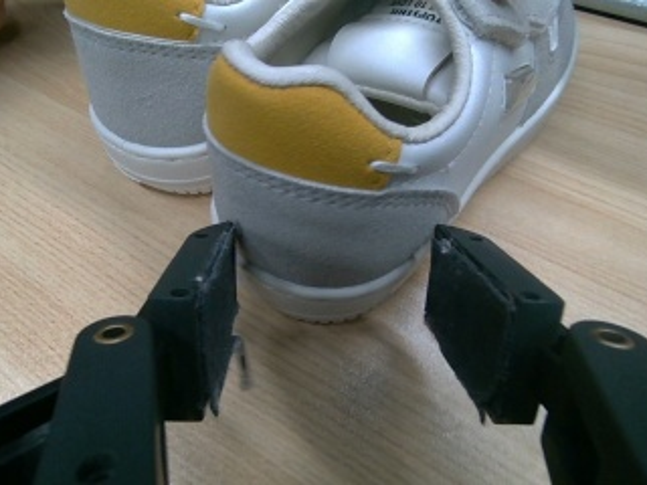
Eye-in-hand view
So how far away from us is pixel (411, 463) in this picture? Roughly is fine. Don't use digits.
One hundred five millimetres

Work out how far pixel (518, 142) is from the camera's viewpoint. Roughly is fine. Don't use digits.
One hundred forty-six millimetres

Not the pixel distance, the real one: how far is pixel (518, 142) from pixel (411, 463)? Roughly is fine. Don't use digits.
One hundred three millimetres

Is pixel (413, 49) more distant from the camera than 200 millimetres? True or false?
False

